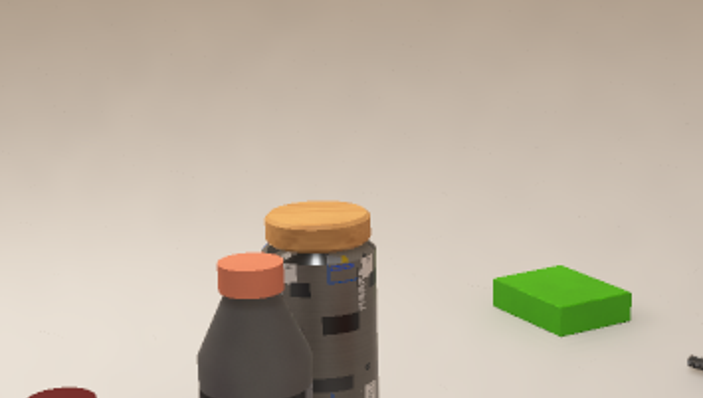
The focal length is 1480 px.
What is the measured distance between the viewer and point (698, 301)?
1051 millimetres

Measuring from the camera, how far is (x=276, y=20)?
268.1cm

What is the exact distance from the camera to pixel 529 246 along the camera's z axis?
1.203m

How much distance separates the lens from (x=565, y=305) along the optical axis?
983mm

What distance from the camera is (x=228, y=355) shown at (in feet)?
2.157

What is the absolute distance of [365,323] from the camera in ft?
2.551

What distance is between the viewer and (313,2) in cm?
294.3

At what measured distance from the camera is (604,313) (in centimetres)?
100.0
